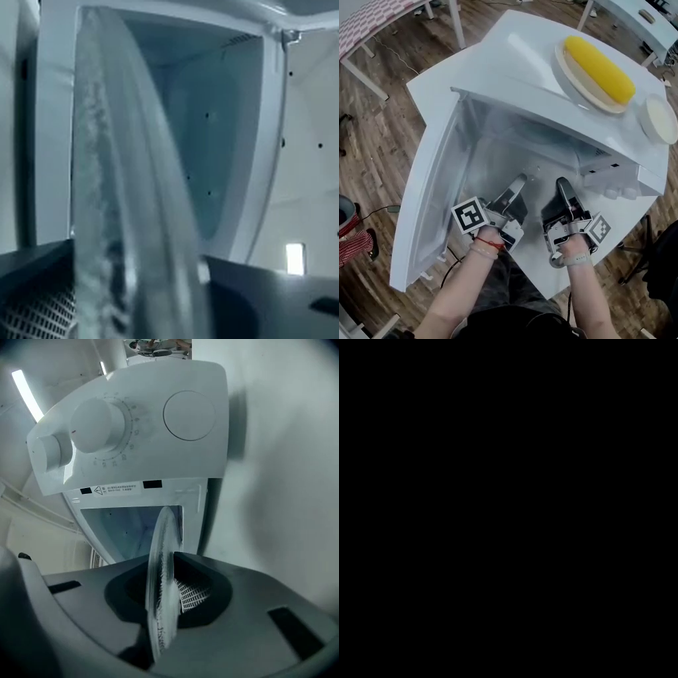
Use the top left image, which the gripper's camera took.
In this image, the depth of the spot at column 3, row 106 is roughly 5 in.
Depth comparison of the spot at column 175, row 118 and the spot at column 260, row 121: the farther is the spot at column 175, row 118.
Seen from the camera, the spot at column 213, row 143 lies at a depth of 12 in.
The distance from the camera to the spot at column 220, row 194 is 12 in.
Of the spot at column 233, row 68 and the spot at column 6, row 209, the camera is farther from the spot at column 233, row 68.
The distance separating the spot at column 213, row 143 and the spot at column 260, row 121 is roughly 4 in.
